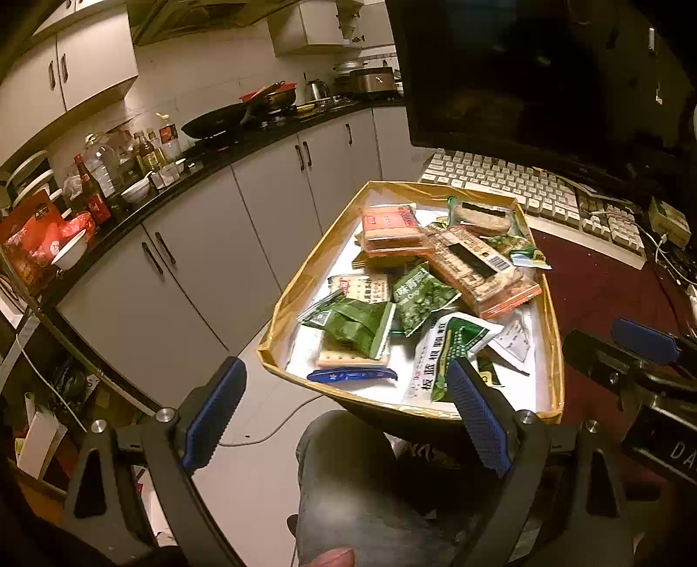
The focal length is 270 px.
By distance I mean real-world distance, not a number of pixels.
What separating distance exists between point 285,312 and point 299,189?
1050 mm

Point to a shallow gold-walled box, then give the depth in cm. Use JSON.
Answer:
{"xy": [305, 279], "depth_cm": 23.8}

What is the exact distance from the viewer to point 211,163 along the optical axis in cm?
74.7

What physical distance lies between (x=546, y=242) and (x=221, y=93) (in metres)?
1.570

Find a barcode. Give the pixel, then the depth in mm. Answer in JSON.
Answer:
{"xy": [499, 262], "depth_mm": 195}

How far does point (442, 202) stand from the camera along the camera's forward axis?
0.355 metres

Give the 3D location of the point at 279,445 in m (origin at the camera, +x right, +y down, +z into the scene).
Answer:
(-0.231, 0.544, 0.802)

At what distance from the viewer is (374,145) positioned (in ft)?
5.105

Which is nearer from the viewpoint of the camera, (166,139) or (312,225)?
(166,139)

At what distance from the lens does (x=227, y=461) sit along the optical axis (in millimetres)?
762

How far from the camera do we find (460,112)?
1.237 feet

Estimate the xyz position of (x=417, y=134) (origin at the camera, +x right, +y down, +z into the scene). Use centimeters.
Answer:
(14.0, -30.6, 45.4)

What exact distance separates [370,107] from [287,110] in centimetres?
54.0

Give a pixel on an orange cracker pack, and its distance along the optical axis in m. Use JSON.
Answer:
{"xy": [390, 227], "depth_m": 0.247}

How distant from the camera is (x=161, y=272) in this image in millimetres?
695

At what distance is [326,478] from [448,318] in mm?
238

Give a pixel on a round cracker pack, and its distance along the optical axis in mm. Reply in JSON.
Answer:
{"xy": [482, 214], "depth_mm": 275}

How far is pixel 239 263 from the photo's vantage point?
970 mm

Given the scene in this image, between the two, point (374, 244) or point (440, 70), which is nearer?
point (374, 244)

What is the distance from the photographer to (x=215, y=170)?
2.515 feet

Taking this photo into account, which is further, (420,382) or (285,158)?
(285,158)
